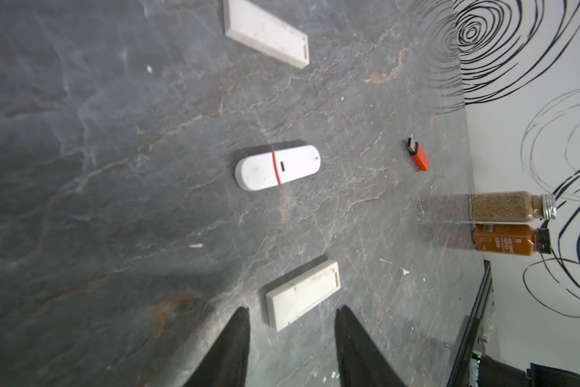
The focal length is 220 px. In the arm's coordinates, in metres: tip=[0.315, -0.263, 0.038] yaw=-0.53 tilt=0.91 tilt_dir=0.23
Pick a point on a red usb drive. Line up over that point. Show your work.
Red usb drive: pixel (417, 155)
Spot straight below the gripper: (252, 296)
Gap right in the picture: about 0.218 m
Gap up in the picture: about 0.105 m
Picture right, in the arm's axes = (cos(yaw), sin(yaw)) = (cos(-0.53), sin(-0.53)) = (0.863, -0.506)
Picture up, in the arm's axes = (-sin(yaw), cos(yaw)) = (0.506, 0.863)
Move = gap right * picture right + gap up * picture up = 0.218 * (0.863, -0.506) + 0.105 * (0.506, 0.863) = (0.241, -0.020) m
Target = tip + move = (0.315, -0.263) + (0.241, -0.020) = (0.556, -0.283) m
Length of the move = sqrt(0.241^2 + (-0.020)^2) = 0.242 m
Already lined up (within 0.02 m)? 0.242 >= 0.02, so no
